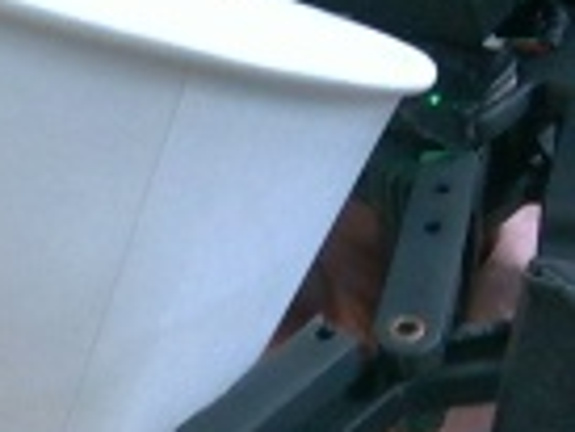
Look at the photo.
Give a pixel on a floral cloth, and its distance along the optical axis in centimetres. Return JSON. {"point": null, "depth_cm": null}
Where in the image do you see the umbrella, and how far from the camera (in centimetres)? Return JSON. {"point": null, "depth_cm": null}
